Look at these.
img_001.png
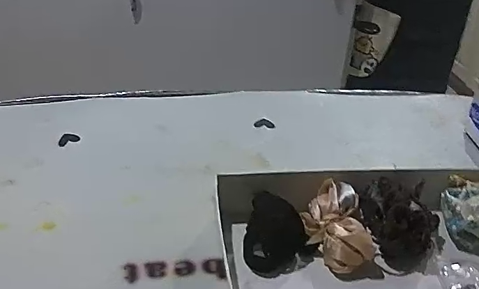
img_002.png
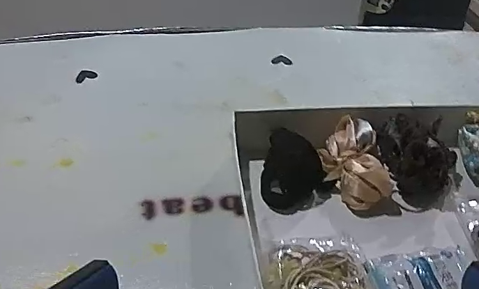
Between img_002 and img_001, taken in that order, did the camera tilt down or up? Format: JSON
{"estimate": "up"}
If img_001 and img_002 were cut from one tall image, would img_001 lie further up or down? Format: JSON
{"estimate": "up"}
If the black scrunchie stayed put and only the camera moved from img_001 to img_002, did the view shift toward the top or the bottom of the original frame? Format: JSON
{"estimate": "the bottom"}
